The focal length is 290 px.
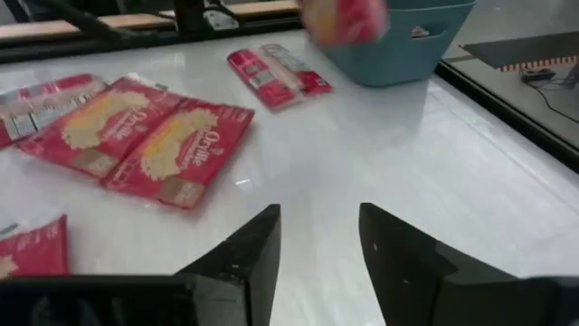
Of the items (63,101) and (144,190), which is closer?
(144,190)

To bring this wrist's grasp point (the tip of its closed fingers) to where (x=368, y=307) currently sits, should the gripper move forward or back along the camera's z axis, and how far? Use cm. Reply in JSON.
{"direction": "forward", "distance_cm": 11.7}

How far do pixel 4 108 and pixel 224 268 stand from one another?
1.495ft

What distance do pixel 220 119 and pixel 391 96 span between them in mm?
252

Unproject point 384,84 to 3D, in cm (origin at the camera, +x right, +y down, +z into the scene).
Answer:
(14.1, -12.0, 44.1)

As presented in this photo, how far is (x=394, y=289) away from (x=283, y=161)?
0.852ft

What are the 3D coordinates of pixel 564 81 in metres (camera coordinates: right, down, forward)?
(2.081, -0.626, 2.210)

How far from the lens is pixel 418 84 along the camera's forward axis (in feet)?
1.507

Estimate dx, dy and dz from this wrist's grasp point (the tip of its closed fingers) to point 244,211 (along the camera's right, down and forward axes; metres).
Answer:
(-0.055, 0.027, 0.174)

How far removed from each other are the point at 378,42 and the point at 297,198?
24.2cm

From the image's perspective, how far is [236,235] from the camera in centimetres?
7.7

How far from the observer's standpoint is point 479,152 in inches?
14.02

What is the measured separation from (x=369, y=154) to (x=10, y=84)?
0.510 metres

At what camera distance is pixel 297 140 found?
1.173 feet

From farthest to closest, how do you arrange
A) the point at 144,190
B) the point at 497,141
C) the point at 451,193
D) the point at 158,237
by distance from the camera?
the point at 497,141 → the point at 451,193 → the point at 144,190 → the point at 158,237

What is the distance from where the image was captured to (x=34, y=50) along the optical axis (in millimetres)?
466

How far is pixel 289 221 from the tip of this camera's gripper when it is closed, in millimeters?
173

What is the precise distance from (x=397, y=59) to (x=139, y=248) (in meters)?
0.391

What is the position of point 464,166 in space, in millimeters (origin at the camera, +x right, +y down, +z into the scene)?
(203, 2, 339)

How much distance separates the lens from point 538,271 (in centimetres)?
25.2

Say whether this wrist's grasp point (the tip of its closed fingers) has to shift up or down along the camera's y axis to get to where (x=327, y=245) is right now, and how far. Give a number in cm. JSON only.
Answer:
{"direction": "down", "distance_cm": 5.4}

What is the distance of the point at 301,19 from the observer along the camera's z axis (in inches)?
23.21

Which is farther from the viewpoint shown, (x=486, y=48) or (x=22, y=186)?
(x=486, y=48)

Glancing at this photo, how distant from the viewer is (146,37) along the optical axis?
0.503 meters

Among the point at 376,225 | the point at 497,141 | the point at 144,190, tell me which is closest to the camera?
the point at 376,225

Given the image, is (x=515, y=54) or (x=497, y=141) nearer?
(x=497, y=141)

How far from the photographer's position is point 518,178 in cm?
32.9
